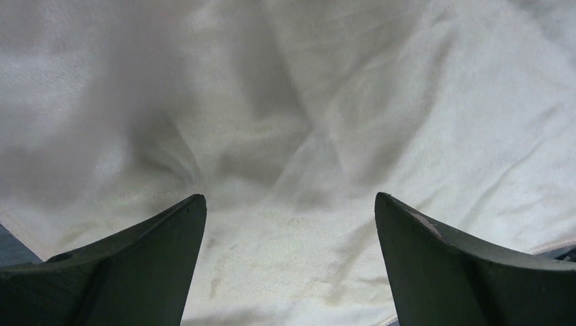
- gripper axis vs the cloth near (286, 106): inside 40 millimeters? Answer in JSON.
- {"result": true}
- Is the cloth near (286, 106) still farther away than 74 millimeters along the line the tool tip is pointing? Answer in JSON.
- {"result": false}
